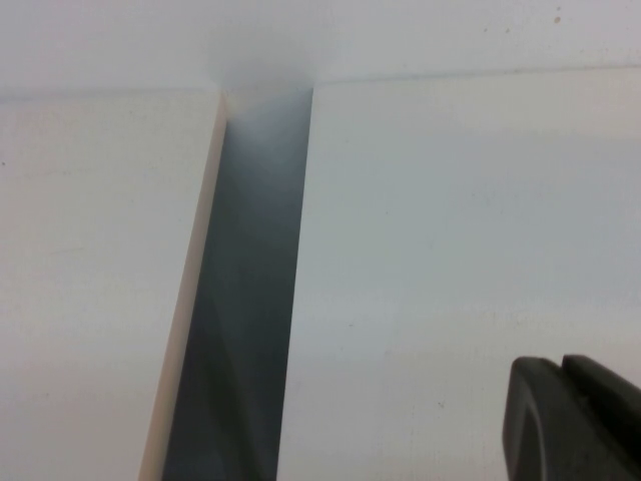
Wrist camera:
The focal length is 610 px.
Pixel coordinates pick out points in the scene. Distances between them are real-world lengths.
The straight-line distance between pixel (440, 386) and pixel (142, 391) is 18.9 cm.
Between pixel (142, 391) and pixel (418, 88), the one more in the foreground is pixel (142, 391).
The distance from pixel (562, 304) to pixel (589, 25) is 25.6 cm.
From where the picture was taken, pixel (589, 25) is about 51.3 cm away.
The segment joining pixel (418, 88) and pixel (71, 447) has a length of 41.2 cm.
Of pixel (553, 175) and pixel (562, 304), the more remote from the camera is pixel (553, 175).
